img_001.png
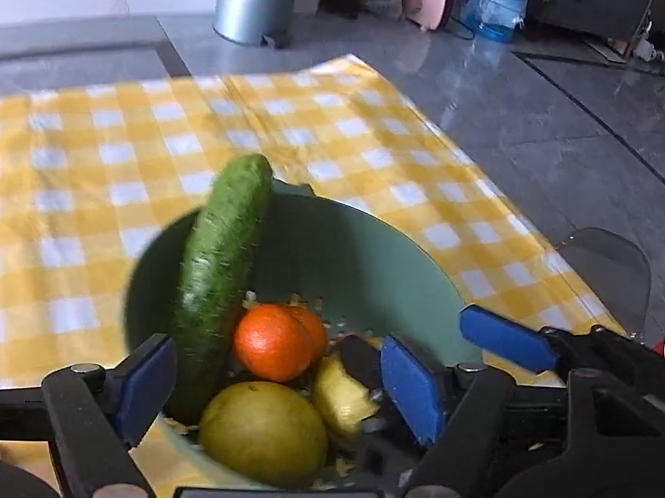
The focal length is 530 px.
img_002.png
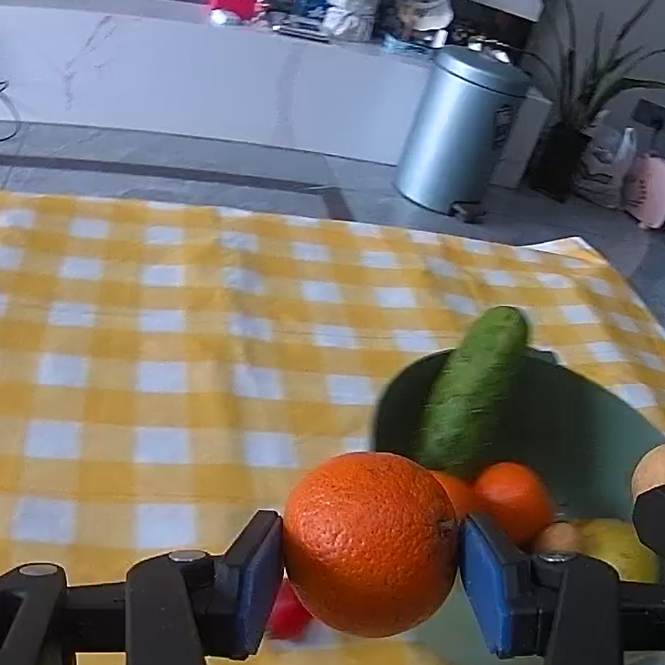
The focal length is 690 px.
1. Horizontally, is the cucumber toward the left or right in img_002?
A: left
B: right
B
